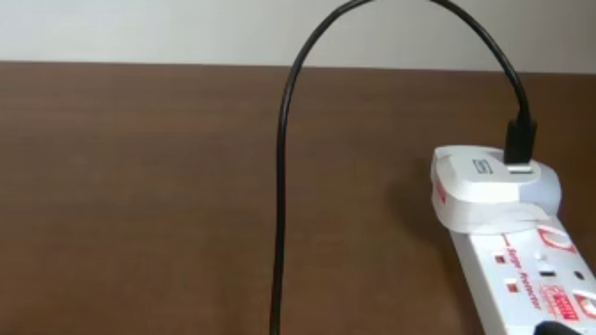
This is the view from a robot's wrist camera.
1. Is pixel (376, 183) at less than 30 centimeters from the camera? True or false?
False.
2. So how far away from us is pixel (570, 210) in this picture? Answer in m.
0.428 meters.
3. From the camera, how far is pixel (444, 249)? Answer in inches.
15.2 inches.
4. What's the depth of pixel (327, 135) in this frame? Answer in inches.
19.8 inches.
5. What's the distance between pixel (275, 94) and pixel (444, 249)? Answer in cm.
24.7 centimeters.
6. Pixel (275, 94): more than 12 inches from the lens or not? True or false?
True.
